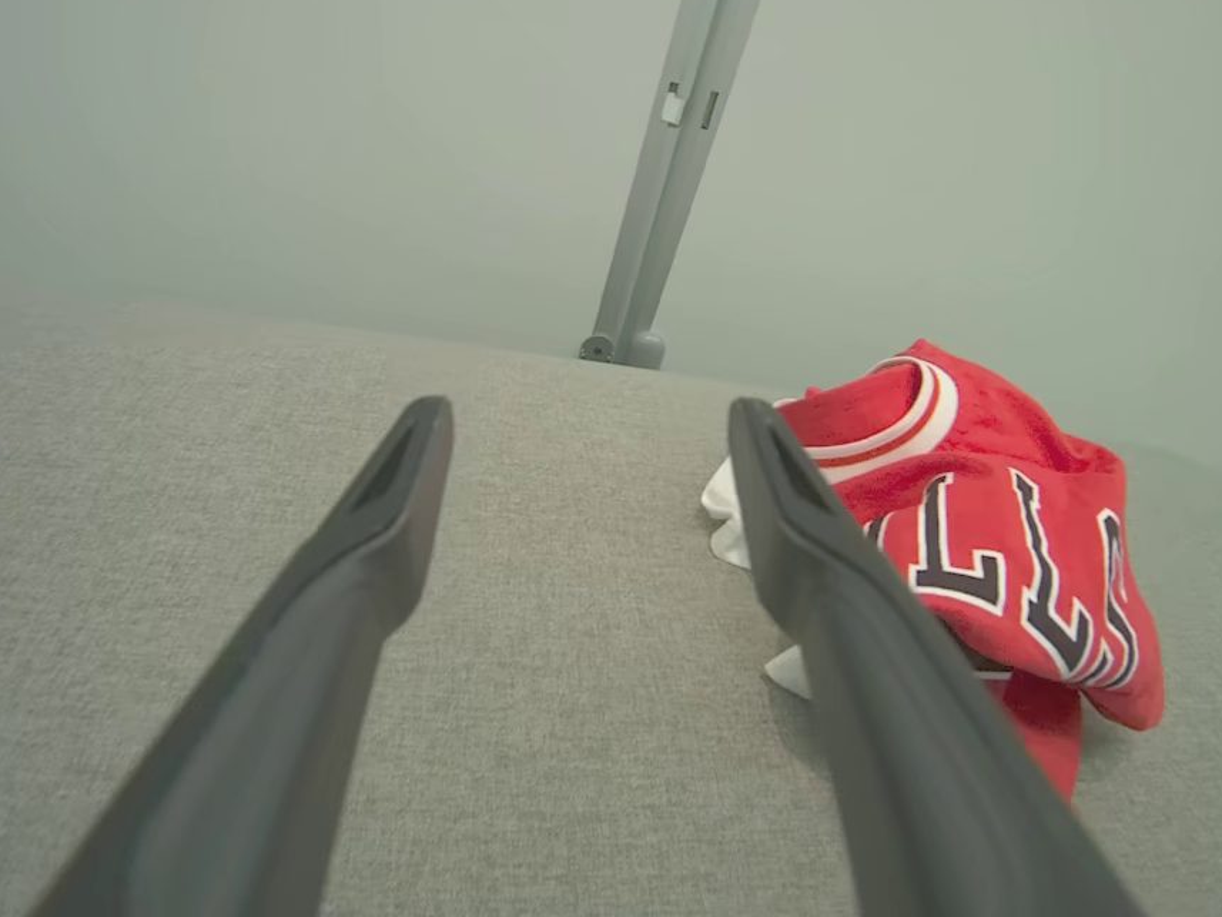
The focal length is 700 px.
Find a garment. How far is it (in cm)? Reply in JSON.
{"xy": [984, 494], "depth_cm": 22.1}
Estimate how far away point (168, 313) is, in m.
0.391
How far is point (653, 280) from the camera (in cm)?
74.8
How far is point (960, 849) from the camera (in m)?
0.051
